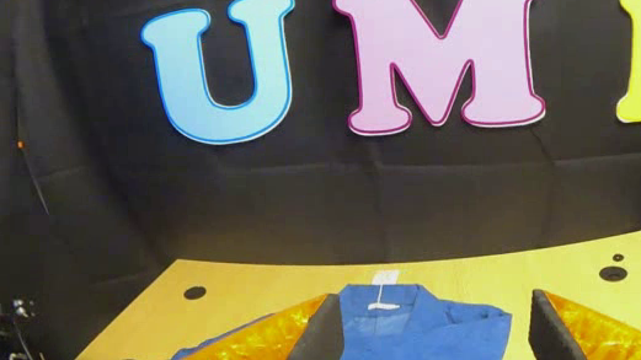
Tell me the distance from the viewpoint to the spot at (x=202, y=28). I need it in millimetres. 689 mm.
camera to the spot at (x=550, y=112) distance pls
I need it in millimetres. 608 mm.
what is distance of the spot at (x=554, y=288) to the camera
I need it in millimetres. 598 mm.
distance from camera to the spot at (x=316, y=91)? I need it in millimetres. 696 mm.
